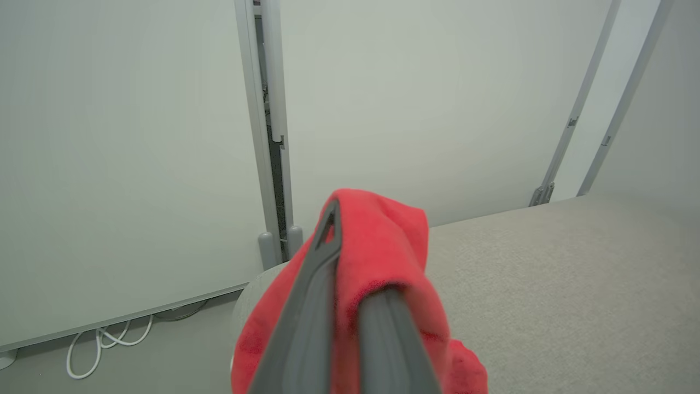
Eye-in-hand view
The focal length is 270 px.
What's the depth of the surface at (618,120) in this frame? Measure in mm. Just the number. 839
Please report the distance between the lens and the surface at (567,204). Measure in mm. Just the number. 661
Out of the surface at (336,278) and the surface at (286,67), which one is the farther away? surface at (286,67)
Say the depth of the surface at (281,237). Measure in mm. Just the number. 758
Does the camera see the surface at (101,194) at a greater distance than the surface at (465,288)? (yes/no) Yes.
need distance the surface at (465,288) to the surface at (286,67)
Measure in mm. Just the number. 524
How much is the distance from the surface at (281,237) to the surface at (618,120)? Measure in mm. Just the number. 1147
